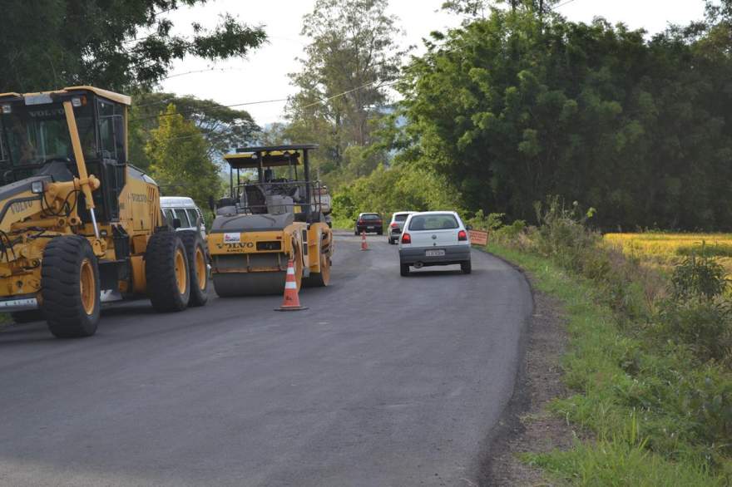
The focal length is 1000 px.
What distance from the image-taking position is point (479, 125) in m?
49.4

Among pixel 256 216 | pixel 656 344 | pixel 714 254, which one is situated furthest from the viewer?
pixel 714 254

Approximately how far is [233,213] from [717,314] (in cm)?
1119

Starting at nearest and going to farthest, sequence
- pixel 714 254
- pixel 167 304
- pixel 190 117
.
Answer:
1. pixel 167 304
2. pixel 714 254
3. pixel 190 117

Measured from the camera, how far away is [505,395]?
341 inches

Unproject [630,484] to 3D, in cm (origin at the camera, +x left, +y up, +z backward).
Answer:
(-150, -137, -566)

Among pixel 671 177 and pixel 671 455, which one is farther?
pixel 671 177

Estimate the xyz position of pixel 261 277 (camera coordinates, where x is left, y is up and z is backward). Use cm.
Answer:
(202, -65, -1934)

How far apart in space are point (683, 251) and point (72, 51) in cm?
2113

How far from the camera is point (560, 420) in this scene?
304 inches

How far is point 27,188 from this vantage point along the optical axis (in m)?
13.8

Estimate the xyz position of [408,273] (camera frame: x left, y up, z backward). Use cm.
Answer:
(-104, -73, -2475)

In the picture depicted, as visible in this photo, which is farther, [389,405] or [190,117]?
[190,117]

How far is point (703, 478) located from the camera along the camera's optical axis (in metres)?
6.20

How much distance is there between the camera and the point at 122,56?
24703mm

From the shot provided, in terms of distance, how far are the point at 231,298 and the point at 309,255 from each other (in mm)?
2204

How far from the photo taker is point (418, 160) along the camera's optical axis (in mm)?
55594

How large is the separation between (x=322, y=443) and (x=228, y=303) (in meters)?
11.8

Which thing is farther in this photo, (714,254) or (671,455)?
(714,254)

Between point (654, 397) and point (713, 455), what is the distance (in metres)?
1.47

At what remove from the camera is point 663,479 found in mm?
5887

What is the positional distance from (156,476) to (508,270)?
819 inches

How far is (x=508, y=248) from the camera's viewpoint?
122 feet
